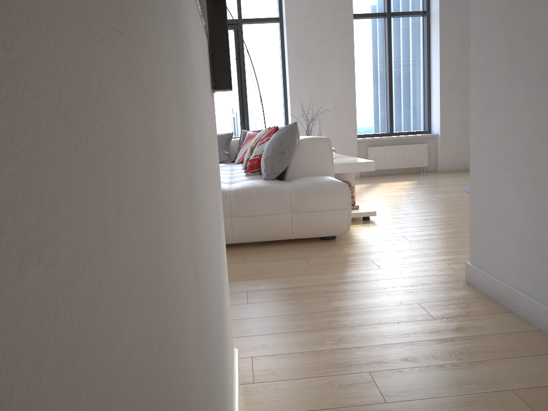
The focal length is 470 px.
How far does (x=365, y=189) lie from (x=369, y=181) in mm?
813

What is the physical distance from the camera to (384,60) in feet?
24.8

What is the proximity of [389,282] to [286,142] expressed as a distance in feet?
4.83

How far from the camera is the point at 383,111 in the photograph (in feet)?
25.2

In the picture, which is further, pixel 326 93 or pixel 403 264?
pixel 326 93

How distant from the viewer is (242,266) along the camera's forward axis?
2.86 meters

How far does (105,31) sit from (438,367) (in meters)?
1.58

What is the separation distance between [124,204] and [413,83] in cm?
802

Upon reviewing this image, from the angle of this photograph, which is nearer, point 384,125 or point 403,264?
point 403,264

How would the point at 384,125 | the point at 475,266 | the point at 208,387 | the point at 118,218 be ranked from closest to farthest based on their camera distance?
the point at 118,218 → the point at 208,387 → the point at 475,266 → the point at 384,125

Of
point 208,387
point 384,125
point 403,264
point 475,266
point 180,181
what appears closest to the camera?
point 180,181

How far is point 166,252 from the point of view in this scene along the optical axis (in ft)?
1.10

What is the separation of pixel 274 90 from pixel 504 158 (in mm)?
5835

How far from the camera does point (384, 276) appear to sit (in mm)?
2506

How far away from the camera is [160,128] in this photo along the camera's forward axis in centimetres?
35

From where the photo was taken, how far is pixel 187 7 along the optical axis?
675mm

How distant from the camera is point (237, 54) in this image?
7.31m

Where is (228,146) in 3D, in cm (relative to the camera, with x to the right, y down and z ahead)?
(-58, -75, 607)

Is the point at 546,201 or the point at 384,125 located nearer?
the point at 546,201

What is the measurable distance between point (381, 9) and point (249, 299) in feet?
21.3

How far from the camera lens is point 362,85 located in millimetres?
7579

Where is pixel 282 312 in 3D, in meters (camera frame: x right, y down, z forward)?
(0.04, 0.47, 2.09)

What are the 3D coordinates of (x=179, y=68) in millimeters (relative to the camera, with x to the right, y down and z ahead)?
(-101, -147, 510)
